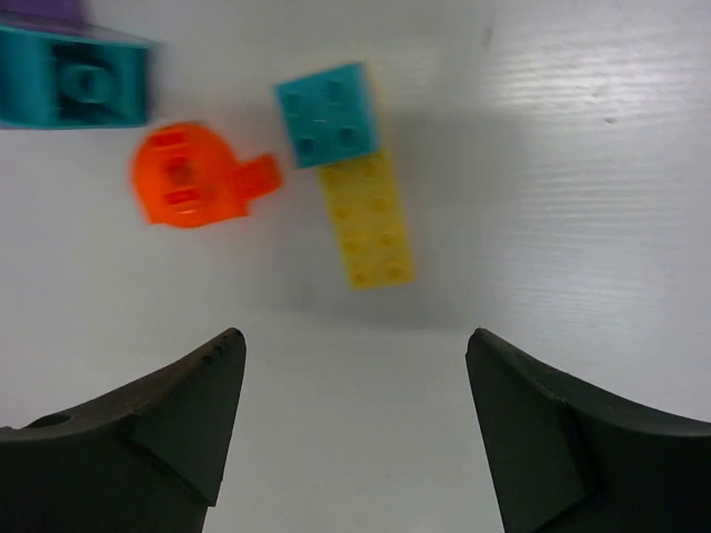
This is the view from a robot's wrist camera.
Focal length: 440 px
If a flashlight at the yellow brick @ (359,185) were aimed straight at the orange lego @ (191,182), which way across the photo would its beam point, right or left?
Left

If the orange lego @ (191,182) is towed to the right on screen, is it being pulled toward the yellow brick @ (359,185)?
Yes

